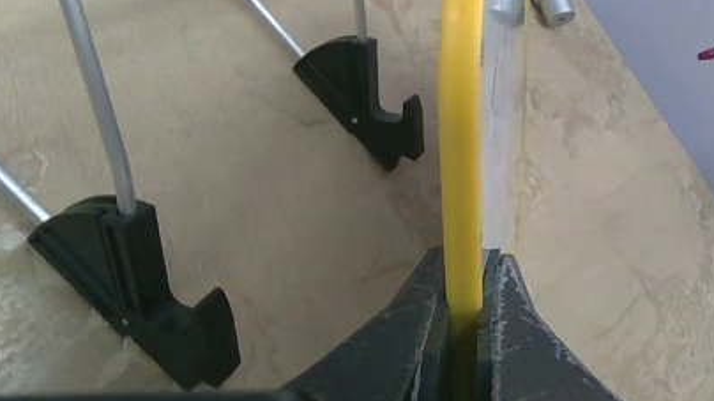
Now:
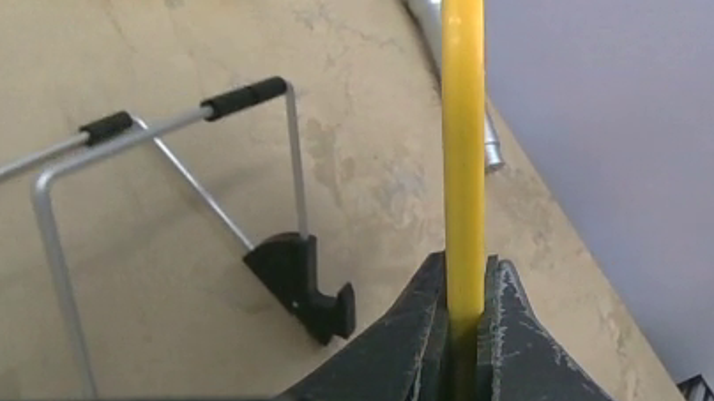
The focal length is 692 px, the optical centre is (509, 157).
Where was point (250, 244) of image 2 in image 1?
[301, 51]
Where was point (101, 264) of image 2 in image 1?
[130, 48]
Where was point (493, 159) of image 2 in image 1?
[563, 8]
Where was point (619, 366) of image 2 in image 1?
[703, 239]
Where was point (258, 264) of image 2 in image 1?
[311, 73]
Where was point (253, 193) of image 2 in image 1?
[302, 4]
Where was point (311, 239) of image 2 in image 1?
[371, 43]
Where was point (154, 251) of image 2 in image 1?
[192, 45]
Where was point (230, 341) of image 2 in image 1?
[283, 152]
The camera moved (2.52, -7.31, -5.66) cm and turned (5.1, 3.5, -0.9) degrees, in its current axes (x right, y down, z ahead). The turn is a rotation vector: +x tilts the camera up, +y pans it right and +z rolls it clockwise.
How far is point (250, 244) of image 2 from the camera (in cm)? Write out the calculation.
Match in image 1: (301, 51)
Lens distortion: small
Corrected for the turn = (301, 51) rotated by (-5.1, -3.5, 0.9) degrees = (258, 108)
Parallax in y = 108 - 244 = -136 px
Pixels from centre = 108 - 157 = -49 px
Depth = (focal length * move down - pixels from centre * move ahead) / parallax = (692 * (-7.31) - (-49) * (-5.66)) / (-136) = (-5058.52 - 277.34) / (-136) = -5335.86 / (-136) = 39.2 cm
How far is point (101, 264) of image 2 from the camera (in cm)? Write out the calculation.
Match in image 1: (130, 48)
Lens distortion: small
Corrected for the turn = (130, 48) rotated by (-5.1, -3.5, 0.9) degrees = (79, 101)
Parallax in y = 101 - 264 = -163 px
Pixels from centre = 101 - 157 = -56 px
Depth = (focal length * move down - pixels from centre * move ahead) / parallax = (692 * (-7.31) - (-56) * (-5.66)) / (-163) = (-5058.52 - 316.96) / (-163) = -5375.48 / (-163) = 33.0 cm
